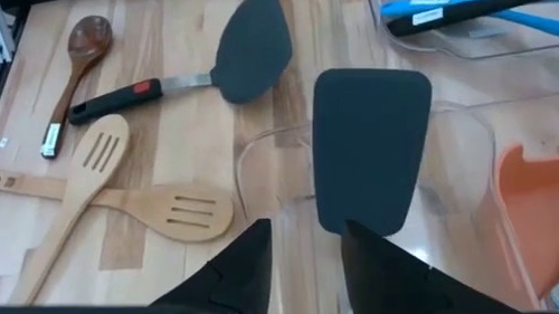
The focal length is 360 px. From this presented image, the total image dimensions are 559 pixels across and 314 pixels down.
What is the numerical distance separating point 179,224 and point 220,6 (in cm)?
29.3

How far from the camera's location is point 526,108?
1.145 ft

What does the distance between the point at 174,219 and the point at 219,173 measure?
2.48 inches

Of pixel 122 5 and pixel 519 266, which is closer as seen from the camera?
pixel 519 266

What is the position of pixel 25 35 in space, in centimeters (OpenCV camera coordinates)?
(-36.4, -17.4, 52.0)

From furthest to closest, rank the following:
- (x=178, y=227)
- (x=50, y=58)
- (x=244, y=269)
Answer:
(x=50, y=58) → (x=178, y=227) → (x=244, y=269)

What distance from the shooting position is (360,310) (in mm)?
87

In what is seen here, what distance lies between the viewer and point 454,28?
403mm

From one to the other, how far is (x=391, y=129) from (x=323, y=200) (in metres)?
0.068

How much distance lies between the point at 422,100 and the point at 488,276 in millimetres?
161

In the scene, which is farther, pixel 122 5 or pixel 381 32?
pixel 122 5

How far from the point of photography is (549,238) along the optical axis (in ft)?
0.960

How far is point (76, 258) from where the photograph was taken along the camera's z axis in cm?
35.4

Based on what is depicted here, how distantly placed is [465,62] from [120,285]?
40.9 centimetres

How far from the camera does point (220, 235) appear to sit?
0.340 metres

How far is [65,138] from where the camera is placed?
1.389 ft

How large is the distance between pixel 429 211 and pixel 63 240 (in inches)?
14.05

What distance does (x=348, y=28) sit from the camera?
0.429 m

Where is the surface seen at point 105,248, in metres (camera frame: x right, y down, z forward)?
(-0.172, 0.091, 0.354)

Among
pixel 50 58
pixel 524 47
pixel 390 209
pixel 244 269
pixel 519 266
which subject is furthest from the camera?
pixel 50 58

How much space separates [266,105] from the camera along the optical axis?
15.73 inches

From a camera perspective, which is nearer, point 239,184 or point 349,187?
point 349,187

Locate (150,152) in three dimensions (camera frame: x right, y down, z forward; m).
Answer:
(-0.141, -0.005, 0.396)
